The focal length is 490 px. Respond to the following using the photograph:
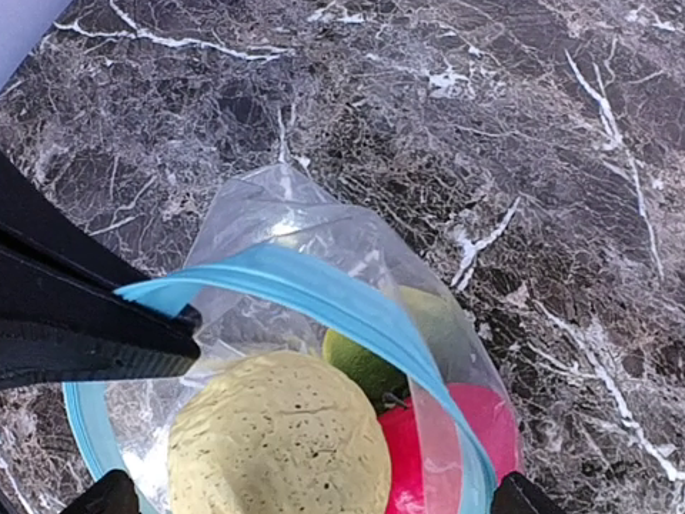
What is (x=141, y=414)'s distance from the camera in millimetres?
298

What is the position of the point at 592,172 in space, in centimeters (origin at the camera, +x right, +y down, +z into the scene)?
(16.2, -5.4, 28.5)

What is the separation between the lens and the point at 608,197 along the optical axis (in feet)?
0.916

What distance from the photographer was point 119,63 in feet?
1.233

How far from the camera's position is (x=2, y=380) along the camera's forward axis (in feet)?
0.267

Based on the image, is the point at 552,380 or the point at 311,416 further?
the point at 552,380

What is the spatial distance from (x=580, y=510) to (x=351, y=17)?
1.214 ft

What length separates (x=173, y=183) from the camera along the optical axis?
1.097ft

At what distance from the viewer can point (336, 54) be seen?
0.336 metres

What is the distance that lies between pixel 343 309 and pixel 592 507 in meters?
0.253

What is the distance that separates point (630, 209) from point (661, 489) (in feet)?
0.576

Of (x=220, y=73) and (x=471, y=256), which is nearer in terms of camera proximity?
(x=471, y=256)

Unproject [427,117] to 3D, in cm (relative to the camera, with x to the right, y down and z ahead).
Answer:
(5.7, -9.2, 31.2)

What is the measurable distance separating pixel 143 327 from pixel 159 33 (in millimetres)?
380

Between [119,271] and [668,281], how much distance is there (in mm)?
304

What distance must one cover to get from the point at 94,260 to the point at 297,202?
0.233 m

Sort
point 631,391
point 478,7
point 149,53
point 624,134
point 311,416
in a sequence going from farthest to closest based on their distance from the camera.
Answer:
point 149,53, point 478,7, point 624,134, point 631,391, point 311,416

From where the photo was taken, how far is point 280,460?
0.375ft

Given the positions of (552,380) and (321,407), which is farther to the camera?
(552,380)

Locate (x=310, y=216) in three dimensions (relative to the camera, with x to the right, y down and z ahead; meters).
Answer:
(-0.020, -0.025, 0.298)

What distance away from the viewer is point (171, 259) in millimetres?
321

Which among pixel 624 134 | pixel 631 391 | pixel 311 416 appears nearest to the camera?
pixel 311 416

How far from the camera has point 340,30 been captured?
0.341 meters
